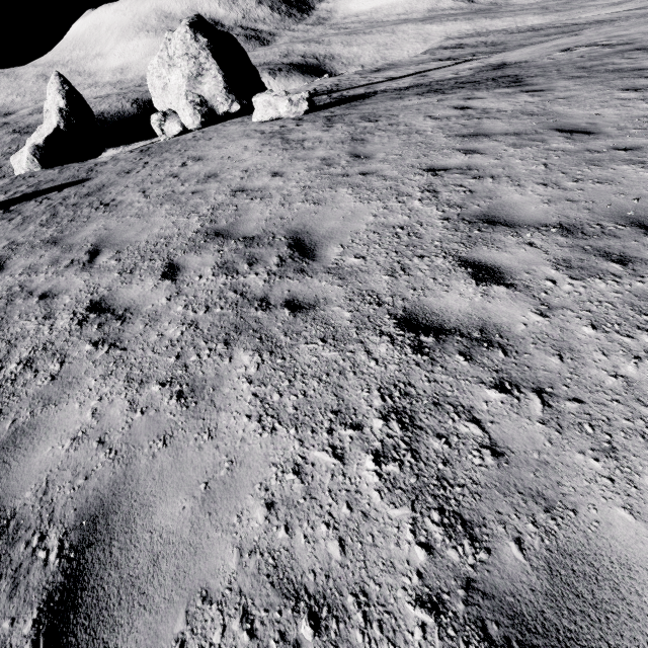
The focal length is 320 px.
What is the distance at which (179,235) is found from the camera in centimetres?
577

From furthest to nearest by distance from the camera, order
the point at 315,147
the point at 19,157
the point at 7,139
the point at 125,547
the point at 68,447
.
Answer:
1. the point at 7,139
2. the point at 19,157
3. the point at 315,147
4. the point at 68,447
5. the point at 125,547

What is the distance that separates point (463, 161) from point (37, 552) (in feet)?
23.9

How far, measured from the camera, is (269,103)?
49.8ft

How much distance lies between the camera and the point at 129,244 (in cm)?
589

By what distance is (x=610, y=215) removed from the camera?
149 inches

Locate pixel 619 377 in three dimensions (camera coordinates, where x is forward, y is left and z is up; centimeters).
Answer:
(229, -209, -38)

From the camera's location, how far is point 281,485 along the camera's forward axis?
2152 millimetres

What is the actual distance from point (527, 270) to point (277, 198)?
4.57 m

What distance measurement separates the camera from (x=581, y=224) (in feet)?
12.3

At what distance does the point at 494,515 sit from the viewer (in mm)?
1821

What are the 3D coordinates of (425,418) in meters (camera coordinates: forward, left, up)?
(2.32, -0.73, -0.68)

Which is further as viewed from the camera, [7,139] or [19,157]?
[7,139]

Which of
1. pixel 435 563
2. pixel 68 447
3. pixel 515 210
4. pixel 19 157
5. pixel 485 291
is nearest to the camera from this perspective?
pixel 435 563

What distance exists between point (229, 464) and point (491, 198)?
470 centimetres

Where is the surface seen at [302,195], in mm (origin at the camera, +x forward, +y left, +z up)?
(6113, 411, 2417)

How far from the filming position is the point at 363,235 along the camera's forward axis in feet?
14.8

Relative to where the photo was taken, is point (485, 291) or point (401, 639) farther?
point (485, 291)

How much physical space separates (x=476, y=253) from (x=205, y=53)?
80.6ft

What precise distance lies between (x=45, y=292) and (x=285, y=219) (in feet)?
12.8

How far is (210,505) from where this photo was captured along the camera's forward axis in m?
2.14

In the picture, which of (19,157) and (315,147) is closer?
(315,147)

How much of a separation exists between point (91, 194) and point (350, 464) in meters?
11.4
